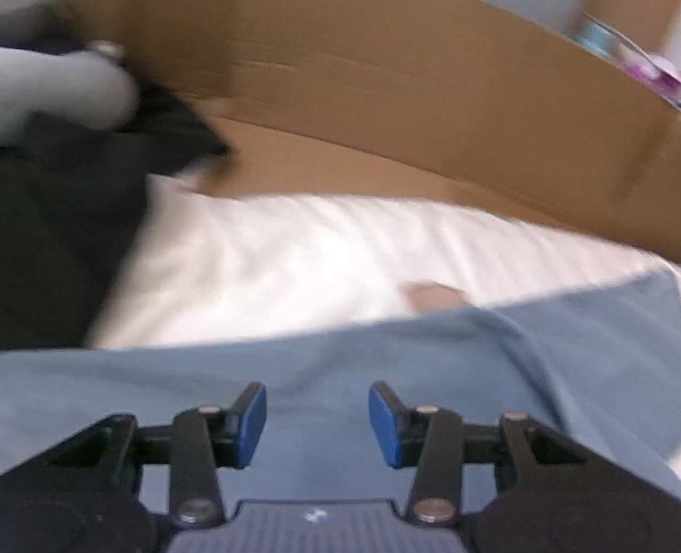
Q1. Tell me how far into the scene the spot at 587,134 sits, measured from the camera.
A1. 39.3 cm

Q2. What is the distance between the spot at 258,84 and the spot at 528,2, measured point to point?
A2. 34.6 cm

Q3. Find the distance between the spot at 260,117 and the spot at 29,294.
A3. 37.7 cm

